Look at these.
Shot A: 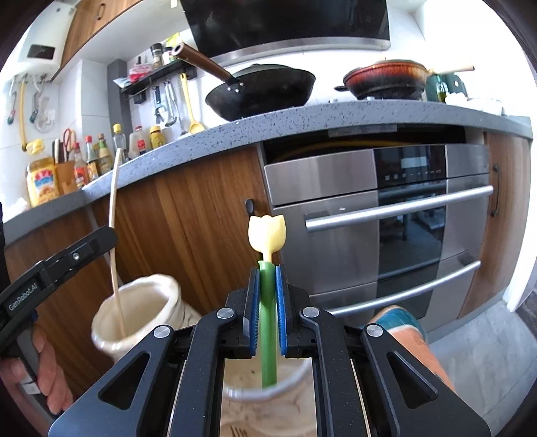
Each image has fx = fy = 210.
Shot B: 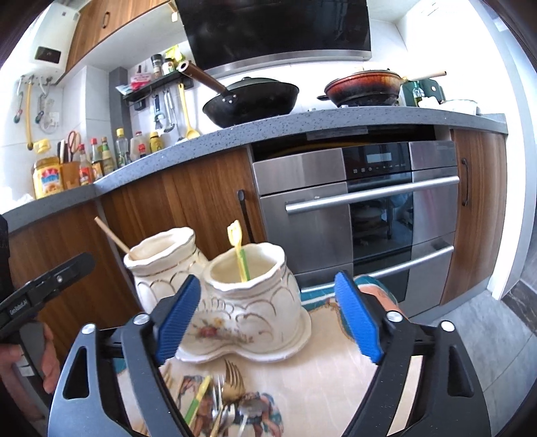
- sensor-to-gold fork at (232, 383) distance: 16.0 centimetres
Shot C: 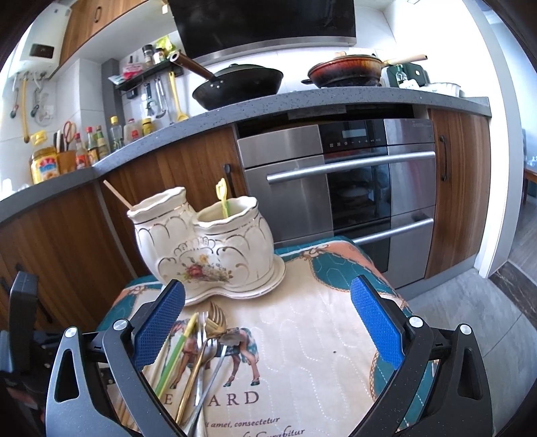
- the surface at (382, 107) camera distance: 49.7 centimetres
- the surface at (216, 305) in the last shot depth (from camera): 24.4 centimetres
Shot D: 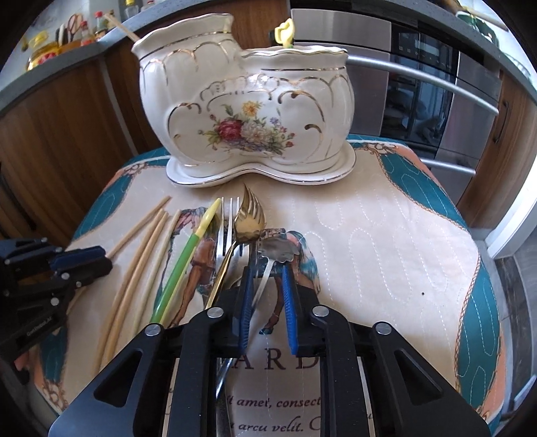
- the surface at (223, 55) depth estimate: 10.3 centimetres
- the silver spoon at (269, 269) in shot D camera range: 12.5 centimetres
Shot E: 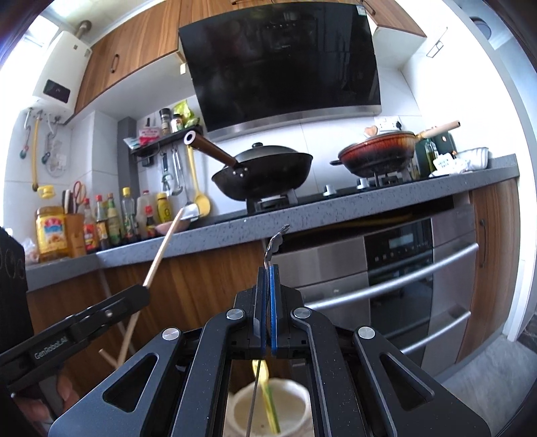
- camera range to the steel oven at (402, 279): 34.5 centimetres
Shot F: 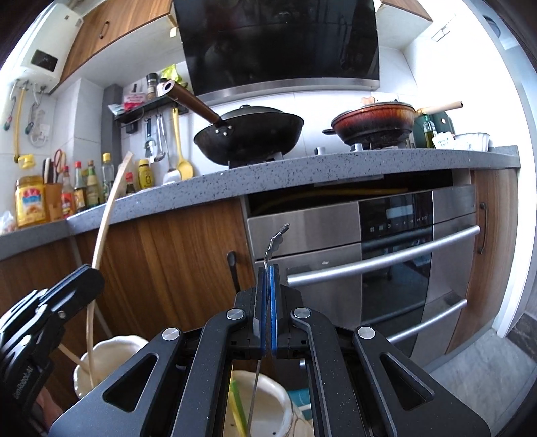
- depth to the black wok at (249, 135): 50.9 centimetres
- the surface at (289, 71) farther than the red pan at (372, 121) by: 22.3 centimetres
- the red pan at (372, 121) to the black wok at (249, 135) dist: 37.0 centimetres
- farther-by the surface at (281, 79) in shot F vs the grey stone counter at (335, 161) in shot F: 45.0 centimetres
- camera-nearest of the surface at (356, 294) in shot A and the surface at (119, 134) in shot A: the surface at (356, 294) in shot A
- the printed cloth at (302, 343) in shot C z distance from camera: 17.5 centimetres
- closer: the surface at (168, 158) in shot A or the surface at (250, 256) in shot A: the surface at (168, 158) in shot A
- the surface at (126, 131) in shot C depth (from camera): 79.7 centimetres
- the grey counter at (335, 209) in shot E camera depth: 36.1 centimetres
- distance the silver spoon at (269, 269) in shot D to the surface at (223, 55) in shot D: 14.6 centimetres
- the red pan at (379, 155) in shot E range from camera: 57.1 centimetres
